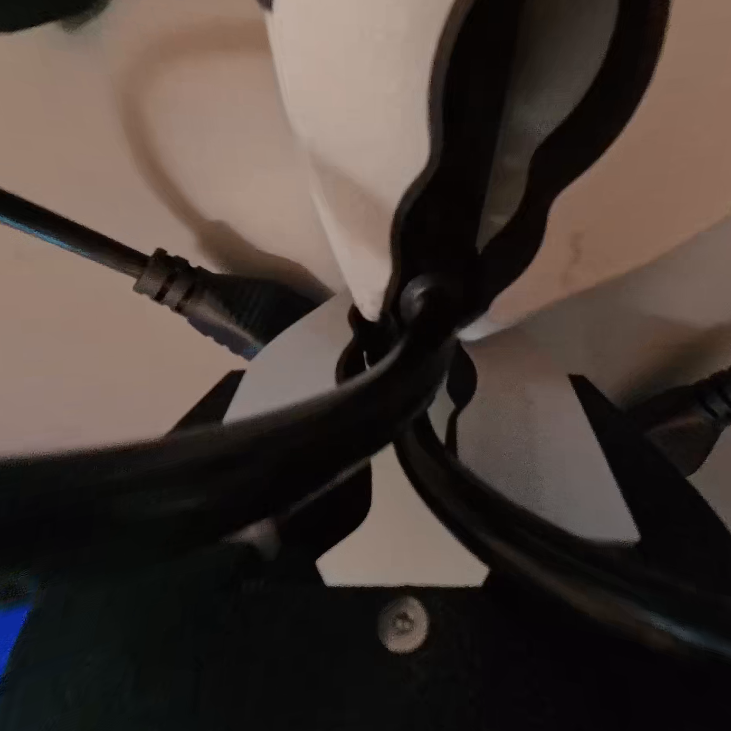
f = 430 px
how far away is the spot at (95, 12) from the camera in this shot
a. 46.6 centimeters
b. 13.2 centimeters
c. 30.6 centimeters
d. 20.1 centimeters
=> b
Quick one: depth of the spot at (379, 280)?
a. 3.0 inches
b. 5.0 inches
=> a
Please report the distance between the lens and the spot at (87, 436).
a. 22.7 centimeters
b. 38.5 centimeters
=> a
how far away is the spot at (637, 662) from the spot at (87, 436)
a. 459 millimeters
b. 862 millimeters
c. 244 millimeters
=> c
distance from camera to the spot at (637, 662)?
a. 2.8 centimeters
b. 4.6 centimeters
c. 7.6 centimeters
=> b
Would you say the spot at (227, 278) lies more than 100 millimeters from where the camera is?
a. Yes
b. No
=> a
